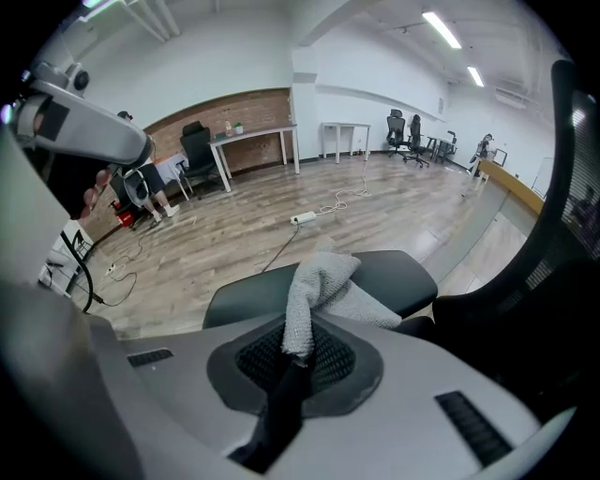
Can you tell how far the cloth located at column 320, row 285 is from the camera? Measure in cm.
I'd estimate 11.1 cm.

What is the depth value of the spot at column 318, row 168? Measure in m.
About 2.232 m.

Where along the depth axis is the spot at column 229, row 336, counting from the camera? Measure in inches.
Its depth is about 2.5 in.

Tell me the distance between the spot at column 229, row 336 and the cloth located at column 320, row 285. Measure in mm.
The distance is about 74 mm.

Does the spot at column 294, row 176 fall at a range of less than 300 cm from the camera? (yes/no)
yes

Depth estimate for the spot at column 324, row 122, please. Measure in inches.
Somewhere near 86.2 in.

